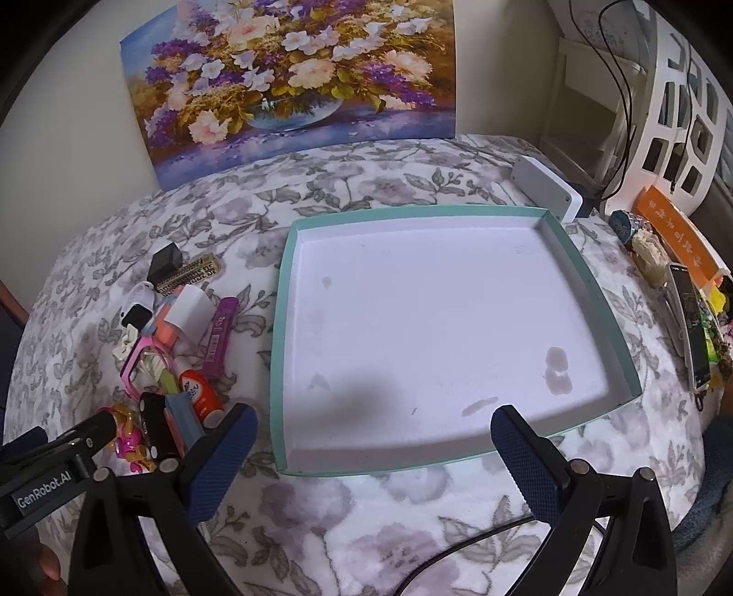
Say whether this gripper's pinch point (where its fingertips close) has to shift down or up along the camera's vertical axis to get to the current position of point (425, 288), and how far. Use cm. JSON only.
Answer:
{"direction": "up", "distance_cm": 6.7}

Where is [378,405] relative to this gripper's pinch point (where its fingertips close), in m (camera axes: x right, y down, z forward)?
(0.004, 0.021, 0.062)

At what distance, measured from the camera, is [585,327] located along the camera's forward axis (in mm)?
210

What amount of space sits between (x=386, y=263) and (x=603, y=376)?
0.750ft

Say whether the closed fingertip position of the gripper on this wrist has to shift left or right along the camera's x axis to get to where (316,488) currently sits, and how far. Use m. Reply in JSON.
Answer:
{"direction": "left", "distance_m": 0.038}

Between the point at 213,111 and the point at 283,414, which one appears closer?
the point at 283,414

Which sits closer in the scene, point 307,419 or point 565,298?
point 307,419

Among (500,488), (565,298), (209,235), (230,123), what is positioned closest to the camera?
(500,488)

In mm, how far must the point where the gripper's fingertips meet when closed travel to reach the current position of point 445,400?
81

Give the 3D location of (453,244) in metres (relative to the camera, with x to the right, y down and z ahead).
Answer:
(0.082, -0.078, 0.265)

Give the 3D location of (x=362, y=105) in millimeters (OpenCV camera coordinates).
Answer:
(-15, -352, 357)

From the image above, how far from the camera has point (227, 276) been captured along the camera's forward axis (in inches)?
10.50

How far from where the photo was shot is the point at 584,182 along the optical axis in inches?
14.38

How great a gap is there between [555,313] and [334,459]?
0.734 ft

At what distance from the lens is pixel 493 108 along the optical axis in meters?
0.41

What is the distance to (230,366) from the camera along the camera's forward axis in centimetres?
21.4

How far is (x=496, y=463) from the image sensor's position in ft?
0.54

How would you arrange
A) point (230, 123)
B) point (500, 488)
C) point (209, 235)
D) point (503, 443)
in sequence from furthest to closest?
point (230, 123), point (209, 235), point (500, 488), point (503, 443)

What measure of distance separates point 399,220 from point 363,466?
22.2 cm

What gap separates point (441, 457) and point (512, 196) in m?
0.33

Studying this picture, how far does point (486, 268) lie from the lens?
0.814 ft

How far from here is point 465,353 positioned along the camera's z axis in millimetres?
206

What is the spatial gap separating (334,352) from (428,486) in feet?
0.39

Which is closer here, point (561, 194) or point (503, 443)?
point (503, 443)

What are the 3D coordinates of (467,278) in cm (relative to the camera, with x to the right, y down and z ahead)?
(8.6, -4.0, 24.3)

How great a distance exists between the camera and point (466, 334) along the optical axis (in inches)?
8.45

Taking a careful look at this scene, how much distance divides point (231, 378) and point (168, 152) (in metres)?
0.47
